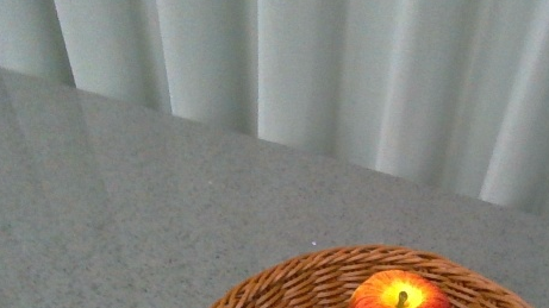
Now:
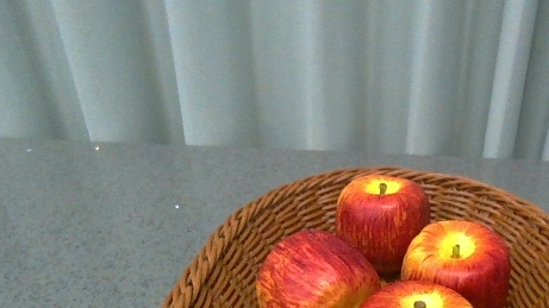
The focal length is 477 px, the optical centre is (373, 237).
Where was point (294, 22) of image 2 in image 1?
[386, 38]
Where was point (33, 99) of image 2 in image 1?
[130, 63]
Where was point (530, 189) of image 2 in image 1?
out of view
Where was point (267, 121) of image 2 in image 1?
[342, 131]
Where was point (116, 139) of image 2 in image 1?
[195, 117]
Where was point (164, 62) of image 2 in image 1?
[252, 51]
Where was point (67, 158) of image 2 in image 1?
[144, 132]
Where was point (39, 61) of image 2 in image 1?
[140, 28]
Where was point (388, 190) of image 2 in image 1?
[407, 303]
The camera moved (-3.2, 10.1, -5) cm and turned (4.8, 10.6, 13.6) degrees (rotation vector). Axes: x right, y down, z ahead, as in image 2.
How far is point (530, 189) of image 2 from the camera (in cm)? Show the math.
Same point in image 1: out of view, so can't triangulate
Estimated depth ~ 56.0 cm
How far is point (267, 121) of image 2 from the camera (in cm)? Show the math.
Same point in image 1: (342, 131)
Lens distortion: small
Without the rotation = (342, 131) rotated by (-4.8, -10.6, -13.6) degrees = (233, 190)
Shift in y = 190 - 121 = 69 px
Pixels from centre = 190 - 237 = -47 px
Depth = (focal length * move down - pixels from centre * move ahead) / shift = (477 * 10.1 - (-47) * (-5)) / 69 = (4817.7 - 235) / 69 = 4582.7 / 69 = 66.4 cm
